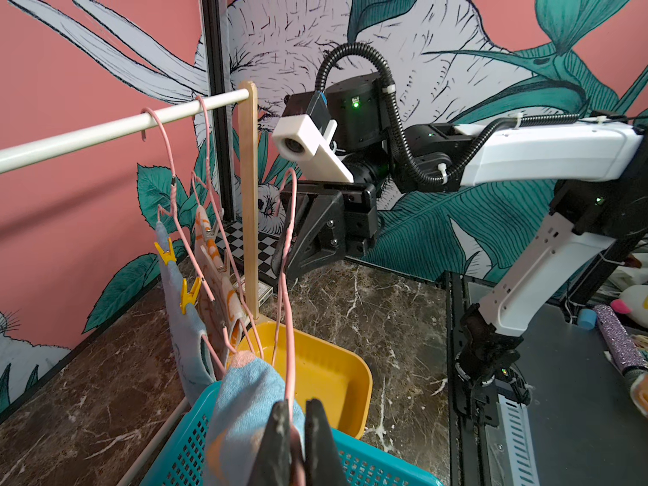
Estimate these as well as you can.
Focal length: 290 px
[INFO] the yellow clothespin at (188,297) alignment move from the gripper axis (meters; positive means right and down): [-0.144, 0.151]
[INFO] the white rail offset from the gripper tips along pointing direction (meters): 0.141
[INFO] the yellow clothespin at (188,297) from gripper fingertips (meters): 0.342
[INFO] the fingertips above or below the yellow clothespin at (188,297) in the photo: below
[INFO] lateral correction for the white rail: left
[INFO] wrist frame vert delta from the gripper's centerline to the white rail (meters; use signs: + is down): -0.051
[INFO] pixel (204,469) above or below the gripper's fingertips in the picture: below
